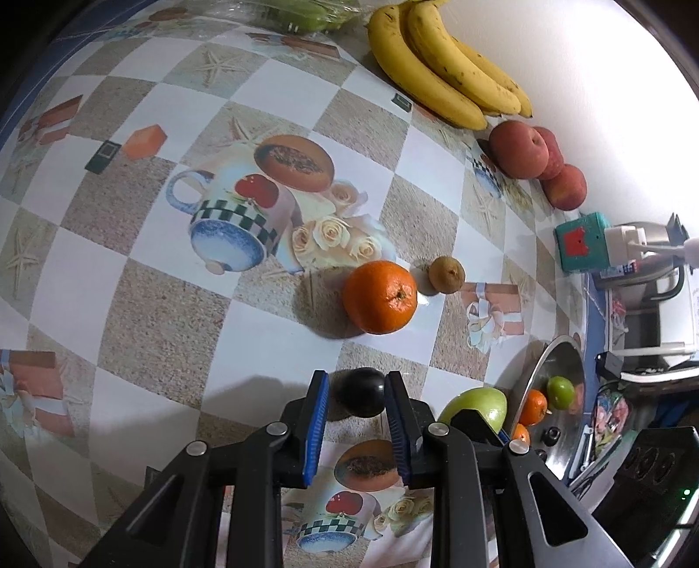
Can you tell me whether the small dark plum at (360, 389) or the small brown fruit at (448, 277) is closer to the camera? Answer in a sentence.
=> In this photo, of the small dark plum at (360, 389) and the small brown fruit at (448, 277), the one closer to the camera is the small dark plum.
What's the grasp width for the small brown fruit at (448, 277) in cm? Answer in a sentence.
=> A grasp on the small brown fruit at (448, 277) requires a jaw opening of about 2.5 cm.
